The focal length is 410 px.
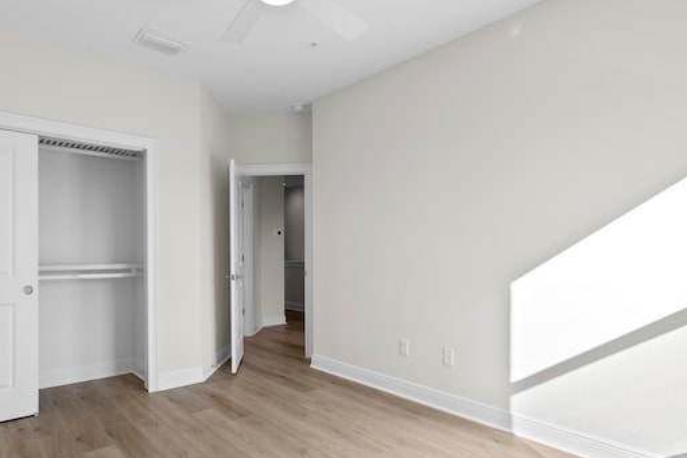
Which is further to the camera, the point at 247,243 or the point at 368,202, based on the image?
the point at 247,243

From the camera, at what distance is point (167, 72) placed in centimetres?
359

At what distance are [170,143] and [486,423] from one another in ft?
11.1

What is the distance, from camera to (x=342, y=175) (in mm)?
4037

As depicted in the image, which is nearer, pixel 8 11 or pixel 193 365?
pixel 8 11

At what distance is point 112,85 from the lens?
3.32 meters

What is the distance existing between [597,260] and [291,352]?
11.0 feet

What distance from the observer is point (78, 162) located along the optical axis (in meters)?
3.73

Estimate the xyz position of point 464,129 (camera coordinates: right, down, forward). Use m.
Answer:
(0.87, -0.72, 3.11)

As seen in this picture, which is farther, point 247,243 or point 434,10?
point 247,243

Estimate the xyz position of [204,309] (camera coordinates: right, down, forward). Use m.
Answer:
(-1.33, 0.76, 3.83)

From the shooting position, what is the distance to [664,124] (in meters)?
2.27

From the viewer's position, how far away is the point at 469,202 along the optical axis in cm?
306

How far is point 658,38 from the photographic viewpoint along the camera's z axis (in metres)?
2.31

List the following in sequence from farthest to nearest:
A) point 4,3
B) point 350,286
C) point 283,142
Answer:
point 283,142, point 350,286, point 4,3

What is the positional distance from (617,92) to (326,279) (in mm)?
2747

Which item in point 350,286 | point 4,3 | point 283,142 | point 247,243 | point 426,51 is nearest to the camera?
point 4,3

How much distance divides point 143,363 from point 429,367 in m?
2.58

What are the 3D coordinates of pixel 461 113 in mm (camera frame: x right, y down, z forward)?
(857, -842, 3125)

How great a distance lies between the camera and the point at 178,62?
341 centimetres

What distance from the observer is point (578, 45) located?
258 cm

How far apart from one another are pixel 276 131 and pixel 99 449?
3.44 m

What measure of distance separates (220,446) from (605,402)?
227cm
